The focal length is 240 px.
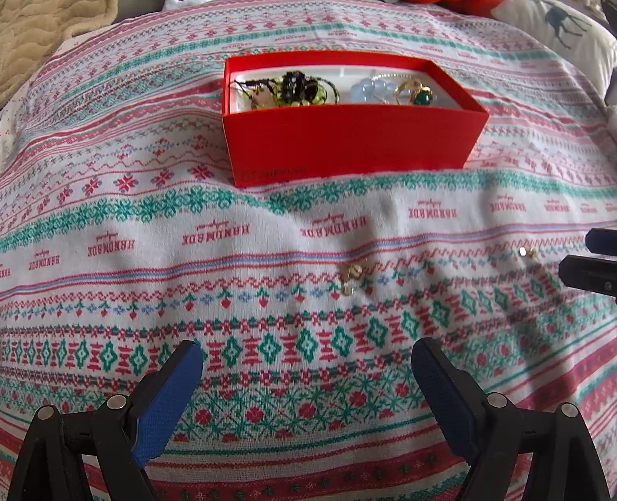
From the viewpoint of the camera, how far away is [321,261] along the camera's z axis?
0.157m

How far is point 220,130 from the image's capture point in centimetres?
20.1

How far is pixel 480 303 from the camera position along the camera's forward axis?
14.4 centimetres

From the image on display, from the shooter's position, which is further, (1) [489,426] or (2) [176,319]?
(2) [176,319]

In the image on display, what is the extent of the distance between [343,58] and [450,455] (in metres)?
0.278

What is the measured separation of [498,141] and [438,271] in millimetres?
185

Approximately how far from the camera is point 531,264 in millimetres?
158

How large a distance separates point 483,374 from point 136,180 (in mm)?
247

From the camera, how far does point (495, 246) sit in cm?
16.5

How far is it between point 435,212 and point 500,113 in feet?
0.696

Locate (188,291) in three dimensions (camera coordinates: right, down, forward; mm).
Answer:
(-64, 17, 141)

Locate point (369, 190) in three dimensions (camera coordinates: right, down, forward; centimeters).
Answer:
(3.9, -4.4, 17.5)

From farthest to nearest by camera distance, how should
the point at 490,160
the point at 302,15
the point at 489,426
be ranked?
the point at 302,15, the point at 490,160, the point at 489,426

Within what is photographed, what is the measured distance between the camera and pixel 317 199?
175 millimetres

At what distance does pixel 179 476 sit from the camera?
9.2cm

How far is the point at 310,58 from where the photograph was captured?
18.9cm

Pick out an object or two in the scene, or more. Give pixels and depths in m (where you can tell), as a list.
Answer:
- pale blue bead bracelet (366, 90)
- small gold earring (353, 274): 0.154 m
- red jewelry box (347, 139): 0.163 m
- green stone (420, 96): 0.167 m

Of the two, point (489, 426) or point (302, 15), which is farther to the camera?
point (302, 15)
